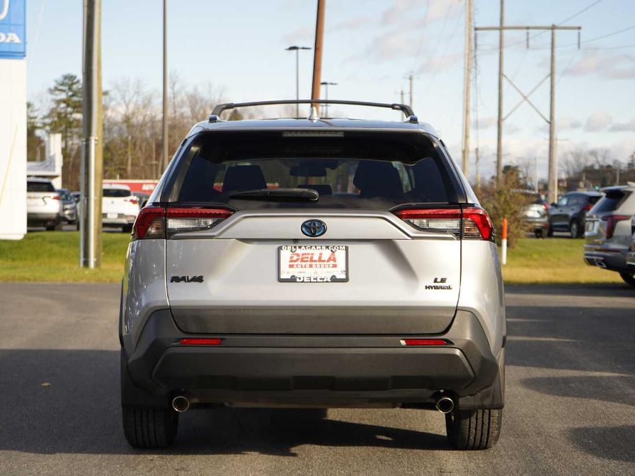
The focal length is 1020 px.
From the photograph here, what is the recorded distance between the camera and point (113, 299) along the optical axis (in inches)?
584

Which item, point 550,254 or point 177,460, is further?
point 550,254

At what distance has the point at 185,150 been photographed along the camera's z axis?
16.9ft

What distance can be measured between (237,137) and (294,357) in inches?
47.2

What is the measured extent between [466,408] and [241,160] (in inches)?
66.7

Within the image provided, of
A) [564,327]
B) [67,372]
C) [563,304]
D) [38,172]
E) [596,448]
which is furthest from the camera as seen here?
[38,172]

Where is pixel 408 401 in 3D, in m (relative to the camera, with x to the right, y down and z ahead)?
(0.44, 0.80, 5.00)

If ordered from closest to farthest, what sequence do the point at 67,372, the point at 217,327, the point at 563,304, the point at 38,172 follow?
the point at 217,327
the point at 67,372
the point at 563,304
the point at 38,172

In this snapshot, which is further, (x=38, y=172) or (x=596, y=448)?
(x=38, y=172)

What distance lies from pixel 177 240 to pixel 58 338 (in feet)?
19.8

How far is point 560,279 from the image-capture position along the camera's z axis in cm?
2070

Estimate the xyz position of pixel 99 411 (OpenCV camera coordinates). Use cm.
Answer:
(-144, 115, 677)

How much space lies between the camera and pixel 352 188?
5352 millimetres

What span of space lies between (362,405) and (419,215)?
99 cm

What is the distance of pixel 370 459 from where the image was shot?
5.48 metres

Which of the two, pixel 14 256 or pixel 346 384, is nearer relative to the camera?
pixel 346 384

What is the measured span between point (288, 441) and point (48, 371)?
3180mm

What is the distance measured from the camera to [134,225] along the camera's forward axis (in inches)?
196

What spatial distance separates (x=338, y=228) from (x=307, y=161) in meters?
0.66

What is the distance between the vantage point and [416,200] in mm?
4957

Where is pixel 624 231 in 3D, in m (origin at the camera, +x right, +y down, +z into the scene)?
(5.07, -0.12, 16.94)

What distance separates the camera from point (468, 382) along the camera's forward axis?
4.91m

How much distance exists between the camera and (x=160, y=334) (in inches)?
191
